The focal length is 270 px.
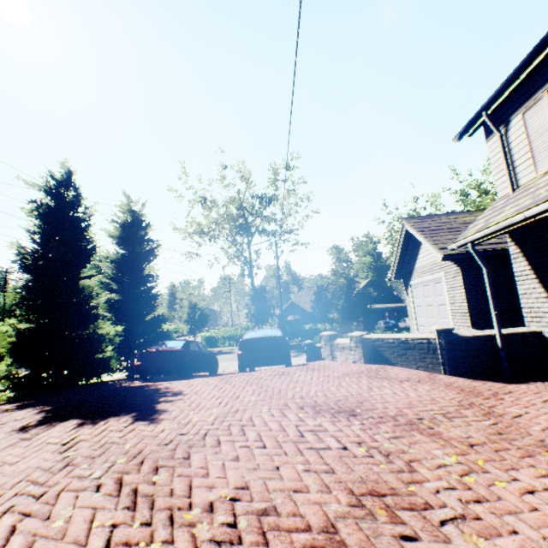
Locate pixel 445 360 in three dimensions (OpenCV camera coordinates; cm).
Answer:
(419, 212, 669)

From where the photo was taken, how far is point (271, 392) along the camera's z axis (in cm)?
594

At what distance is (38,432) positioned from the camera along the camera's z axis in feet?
15.6

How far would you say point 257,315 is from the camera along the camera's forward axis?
30.6 metres

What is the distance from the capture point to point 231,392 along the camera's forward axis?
6.27 m

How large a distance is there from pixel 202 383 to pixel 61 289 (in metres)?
9.15

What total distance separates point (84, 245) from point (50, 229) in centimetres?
150

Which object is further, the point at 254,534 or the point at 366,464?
the point at 366,464

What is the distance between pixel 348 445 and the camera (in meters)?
3.51

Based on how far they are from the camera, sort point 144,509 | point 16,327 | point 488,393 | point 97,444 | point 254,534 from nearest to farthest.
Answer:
point 254,534 → point 144,509 → point 97,444 → point 488,393 → point 16,327

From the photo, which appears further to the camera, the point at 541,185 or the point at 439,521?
the point at 541,185

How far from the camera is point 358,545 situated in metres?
2.08

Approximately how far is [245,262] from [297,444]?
112 feet

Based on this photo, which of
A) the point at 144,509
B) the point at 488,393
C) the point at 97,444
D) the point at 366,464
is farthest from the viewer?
the point at 488,393

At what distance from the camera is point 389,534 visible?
216 cm

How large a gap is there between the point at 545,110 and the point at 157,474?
955 cm

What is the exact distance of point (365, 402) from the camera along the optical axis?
16.3 ft

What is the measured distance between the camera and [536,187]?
581 cm

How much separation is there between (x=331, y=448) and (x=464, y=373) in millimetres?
5009

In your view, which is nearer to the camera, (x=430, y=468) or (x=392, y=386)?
(x=430, y=468)

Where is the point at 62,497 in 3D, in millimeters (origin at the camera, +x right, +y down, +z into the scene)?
(-2157, 2279, 2789)

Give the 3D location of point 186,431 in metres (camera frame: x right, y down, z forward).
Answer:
(-1.35, 2.42, 4.23)

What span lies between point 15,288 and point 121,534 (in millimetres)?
13073
